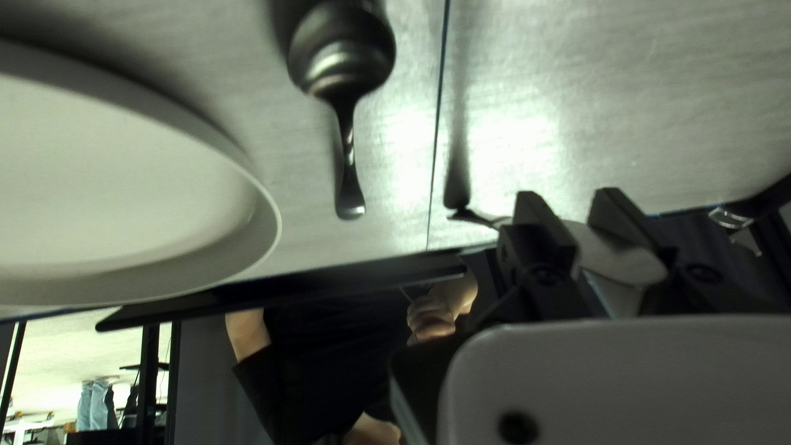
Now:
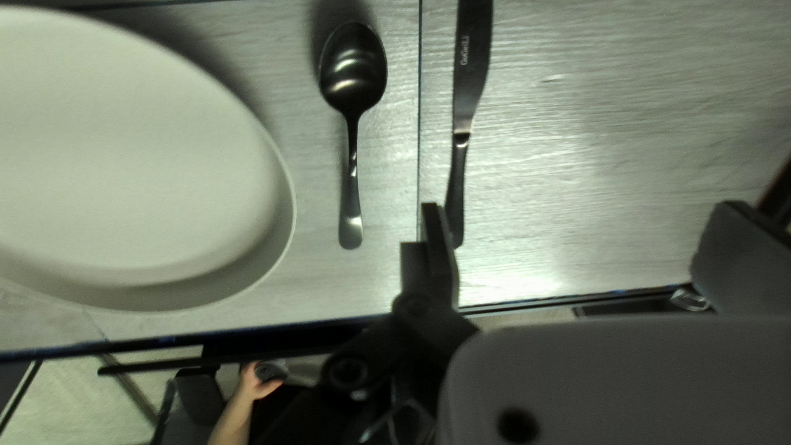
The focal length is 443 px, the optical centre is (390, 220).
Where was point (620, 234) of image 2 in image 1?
[668, 172]
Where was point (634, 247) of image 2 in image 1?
[679, 181]
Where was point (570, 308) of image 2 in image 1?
hidden
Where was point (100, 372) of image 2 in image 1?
[98, 326]
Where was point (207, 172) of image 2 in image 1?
[154, 175]
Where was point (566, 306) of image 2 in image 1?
hidden
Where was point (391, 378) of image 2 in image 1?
on the gripper
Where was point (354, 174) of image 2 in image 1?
[350, 156]
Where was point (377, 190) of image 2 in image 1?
[381, 167]
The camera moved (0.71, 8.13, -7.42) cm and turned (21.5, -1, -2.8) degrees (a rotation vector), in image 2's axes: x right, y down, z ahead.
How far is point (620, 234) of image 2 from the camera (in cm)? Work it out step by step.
Same point in image 1: (668, 172)
Lens distortion: small
Corrected for the turn = (668, 172) rotated by (-21.5, 1, 2.8) degrees = (687, 357)
Disparity in y = 357 - 234 = 123 px
Pixels from centre = 357 - 220 = 137 px
Depth = (focal length * move down - pixels from centre * move ahead) / disparity = (443 * 8.13 - 137 * (-7.42)) / 123 = (3601.59 - (-1016.54)) / 123 = 4618.13 / 123 = 37.5 cm
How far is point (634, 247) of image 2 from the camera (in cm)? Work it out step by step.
Same point in image 1: (679, 181)
Lens distortion: small
Corrected for the turn = (679, 181) rotated by (-21.5, 1, 2.8) degrees = (701, 367)
Disparity in y = 367 - 247 = 120 px
Pixels from centre = 367 - 220 = 147 px
Depth = (focal length * move down - pixels from centre * move ahead) / disparity = (443 * 8.13 - 147 * (-7.42)) / 120 = (3601.59 - (-1090.74)) / 120 = 4692.33 / 120 = 39.1 cm
